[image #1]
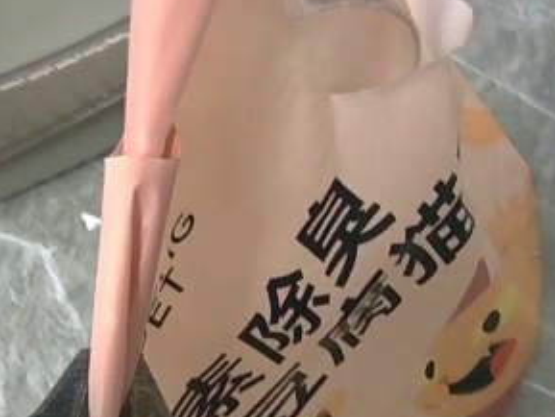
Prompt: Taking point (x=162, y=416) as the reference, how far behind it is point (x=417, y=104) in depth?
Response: ~4 in

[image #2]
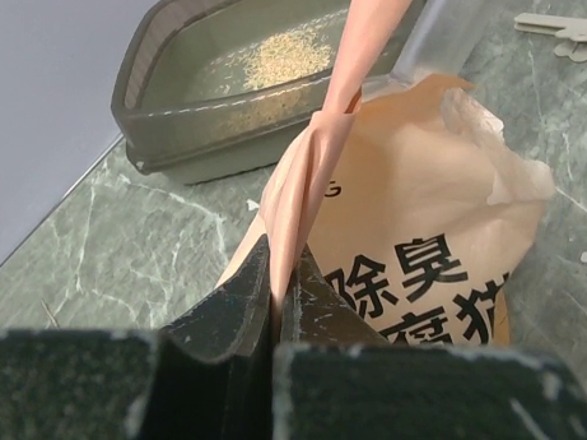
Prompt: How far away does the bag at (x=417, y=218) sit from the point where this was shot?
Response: ~7 in

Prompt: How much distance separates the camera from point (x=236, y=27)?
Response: ~25 in

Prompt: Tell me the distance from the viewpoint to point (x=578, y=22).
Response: ~17 in

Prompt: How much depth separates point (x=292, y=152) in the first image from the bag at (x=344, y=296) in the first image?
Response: ~1 in

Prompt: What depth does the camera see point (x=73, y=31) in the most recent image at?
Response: ~25 in

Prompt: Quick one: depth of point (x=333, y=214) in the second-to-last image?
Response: ~8 in

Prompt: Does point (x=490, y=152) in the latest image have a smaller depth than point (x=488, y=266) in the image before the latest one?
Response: yes

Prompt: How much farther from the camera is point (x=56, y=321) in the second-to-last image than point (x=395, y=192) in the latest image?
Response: 11 in

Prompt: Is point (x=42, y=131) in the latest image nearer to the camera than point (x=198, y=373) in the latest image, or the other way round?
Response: point (x=198, y=373) in the latest image

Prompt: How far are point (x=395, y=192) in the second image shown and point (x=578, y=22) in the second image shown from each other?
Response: ~15 in

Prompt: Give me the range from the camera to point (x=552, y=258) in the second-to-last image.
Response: ~15 in

